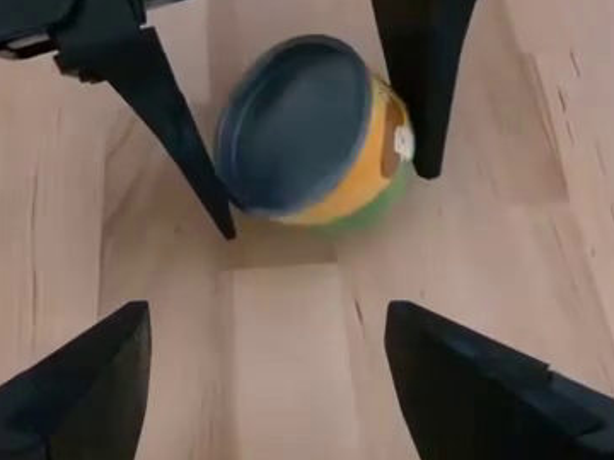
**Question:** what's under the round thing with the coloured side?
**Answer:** a light wooden surface is under it.

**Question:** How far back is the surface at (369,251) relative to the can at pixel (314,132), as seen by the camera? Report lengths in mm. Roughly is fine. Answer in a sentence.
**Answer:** Along the optical axis, the surface at (369,251) is offset behind the can at pixel (314,132) by 36mm.

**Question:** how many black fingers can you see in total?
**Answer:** four

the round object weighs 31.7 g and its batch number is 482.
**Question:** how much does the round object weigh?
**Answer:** 31.7 g

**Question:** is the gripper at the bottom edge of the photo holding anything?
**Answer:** no, there's nothing between its fingers.

